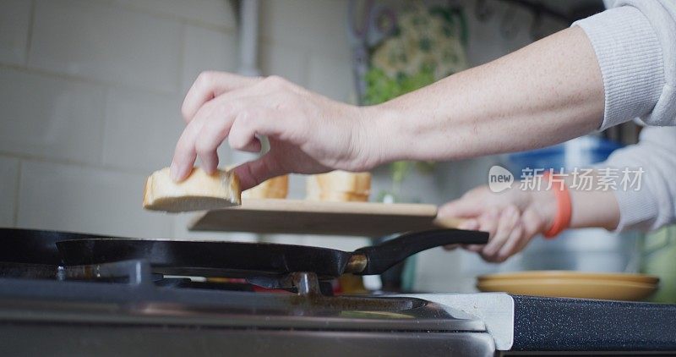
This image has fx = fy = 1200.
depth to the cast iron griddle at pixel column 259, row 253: 94.7 cm.
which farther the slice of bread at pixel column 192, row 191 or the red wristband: The red wristband.
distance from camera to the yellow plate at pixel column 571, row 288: 128.3 cm.
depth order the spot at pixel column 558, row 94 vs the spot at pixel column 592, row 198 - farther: The spot at pixel column 592, row 198.
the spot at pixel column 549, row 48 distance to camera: 97.2 cm.
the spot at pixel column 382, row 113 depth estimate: 97.4 cm.
